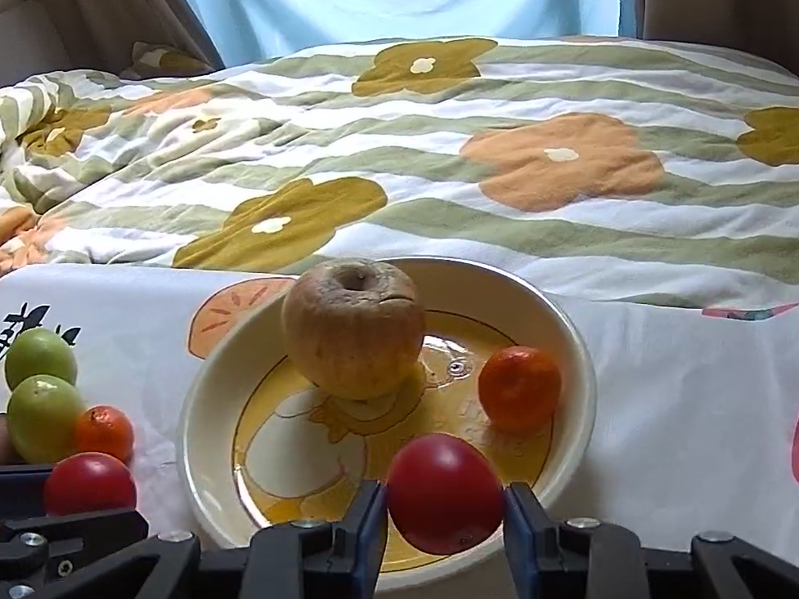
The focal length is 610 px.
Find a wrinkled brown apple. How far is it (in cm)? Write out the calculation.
Position in the image: (352, 316)
Opposite edges: (283, 329), (424, 329)
Span in pixels = 424 - 283 = 141 px
True span ≈ 6.7 cm
Depth = focal length × true span / span in pixels = 610 × 6.7 / 141 = 29.0 cm
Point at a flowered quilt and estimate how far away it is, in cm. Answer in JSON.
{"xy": [602, 168], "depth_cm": 78.3}
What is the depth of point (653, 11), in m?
1.16
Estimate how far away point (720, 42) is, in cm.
115.3
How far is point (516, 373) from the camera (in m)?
0.27
